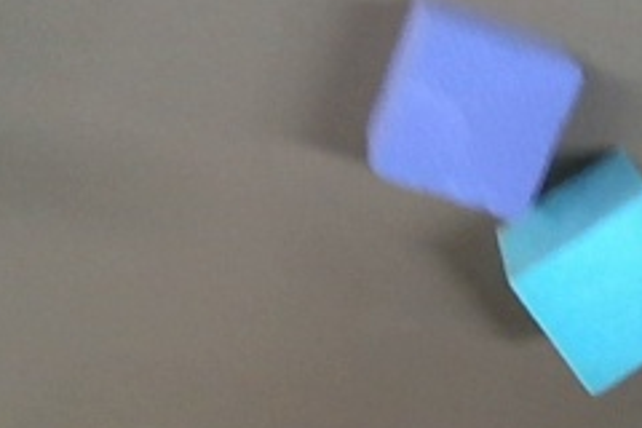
Someone directly behind the camera, looking where it looks, wants to face the purple block seen at (x=474, y=105). Should they turn left or right?
(1) right
(2) left
Answer: 1
From the camera's view, can you rule out the purple block seen at (x=474, y=105) being to the left of the light blue matte foam cube seen at (x=600, y=263)?
(1) yes
(2) no
Answer: 2
If you were aiming the camera, would you swing it left or right to put the light blue matte foam cube seen at (x=600, y=263) dead centre?
(1) right
(2) left
Answer: 1
If this image loads line by line from the bottom up, which of the light blue matte foam cube seen at (x=600, y=263) or the purple block seen at (x=474, y=105) appears on screen first?
(1) the purple block
(2) the light blue matte foam cube
Answer: 2
